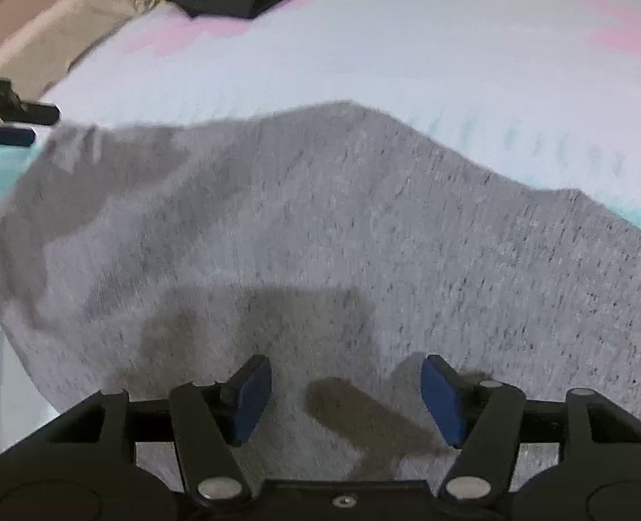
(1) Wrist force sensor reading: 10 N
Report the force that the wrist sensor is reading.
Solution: 10 N
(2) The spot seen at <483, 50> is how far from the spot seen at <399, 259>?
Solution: Approx. 0.189 m
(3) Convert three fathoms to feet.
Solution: Three fathoms is 18 feet.
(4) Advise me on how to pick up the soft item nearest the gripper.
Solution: Pinch it gently by an edge or a raised fold, and lift slowly so it doesn't snag or bunch up.
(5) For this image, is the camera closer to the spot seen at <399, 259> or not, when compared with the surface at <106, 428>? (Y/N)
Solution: N
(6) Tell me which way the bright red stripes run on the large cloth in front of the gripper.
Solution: The large cloth has no bright red stripes; it's a speckled grey.
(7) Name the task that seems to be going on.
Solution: Probably handling or folding fabric.
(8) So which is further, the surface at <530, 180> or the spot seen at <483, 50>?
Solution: The spot seen at <483, 50>
